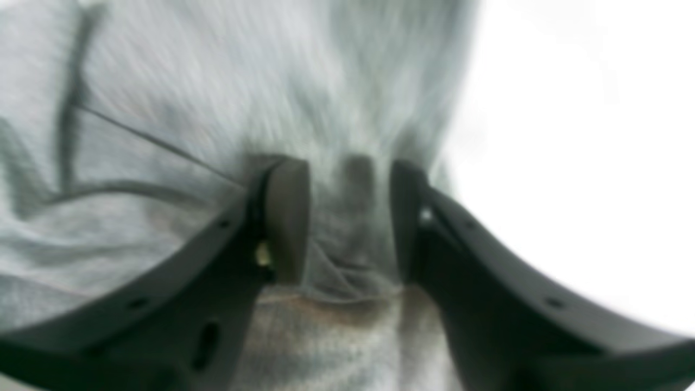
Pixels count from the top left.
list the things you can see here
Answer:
there's some crumpled grey fabric, two dark gripper fingers and a plain white area on the right.
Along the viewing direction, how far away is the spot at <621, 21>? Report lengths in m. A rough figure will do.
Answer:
0.11
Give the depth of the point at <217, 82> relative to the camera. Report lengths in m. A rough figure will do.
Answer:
0.10
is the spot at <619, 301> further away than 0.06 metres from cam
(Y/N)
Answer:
Y
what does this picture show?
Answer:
a close-up from a gripper camera of two dark fingers over wrinkled grey fabric, with a bright white area beside it.
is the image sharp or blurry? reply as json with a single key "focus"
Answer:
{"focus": "blurry"}
